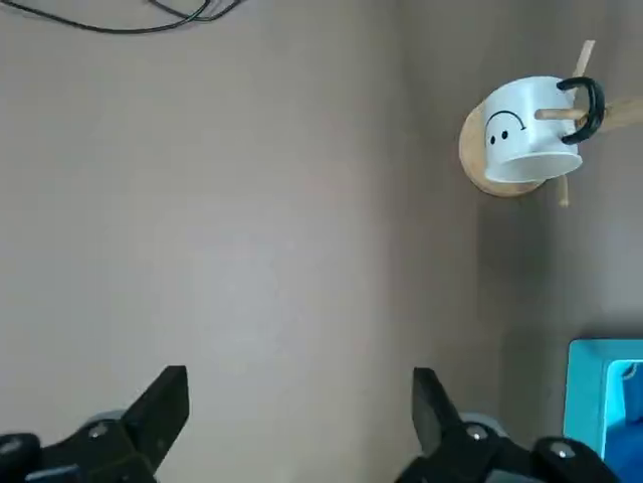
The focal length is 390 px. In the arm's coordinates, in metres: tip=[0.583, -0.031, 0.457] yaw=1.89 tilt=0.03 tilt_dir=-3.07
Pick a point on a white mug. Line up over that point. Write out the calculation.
White mug: at (526, 130)
Where the gripper would land: (320, 250)
Offset right in the image ≈ 0.209 m
Offset up in the image ≈ 0.142 m
Image right, in the arm's axes = (cos(yaw), sin(yaw)) = (cos(1.89), sin(1.89)) = (-0.314, 0.949)
Image up, in the arm's axes = (-sin(yaw), cos(yaw)) = (-0.949, -0.314)
Move = offset right × image right + offset up × image up = 0.209 × (-0.314, 0.949) + 0.142 × (-0.949, -0.314) = (-0.200, 0.154) m
Goal = tip + move = (0.583, -0.031) + (-0.200, 0.154) = (0.383, 0.123) m
Distance to move = √((-0.200)² + 0.154²) = 0.252 m
Lined up before moving (within 0.02 m)? 0.252 ≥ 0.02, so no
